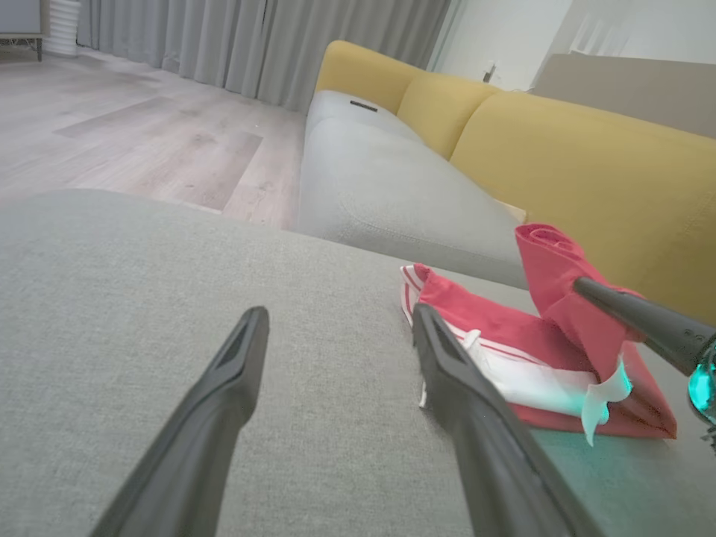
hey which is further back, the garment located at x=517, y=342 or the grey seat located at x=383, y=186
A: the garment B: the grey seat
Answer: B
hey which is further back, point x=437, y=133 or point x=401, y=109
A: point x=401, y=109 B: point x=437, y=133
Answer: A
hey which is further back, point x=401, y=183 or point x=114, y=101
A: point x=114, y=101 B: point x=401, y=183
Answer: A
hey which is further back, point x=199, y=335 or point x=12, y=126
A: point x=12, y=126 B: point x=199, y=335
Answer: A
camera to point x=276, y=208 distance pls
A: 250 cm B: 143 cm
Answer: B
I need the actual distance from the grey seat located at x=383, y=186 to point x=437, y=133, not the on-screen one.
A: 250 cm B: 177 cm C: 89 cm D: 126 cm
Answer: D
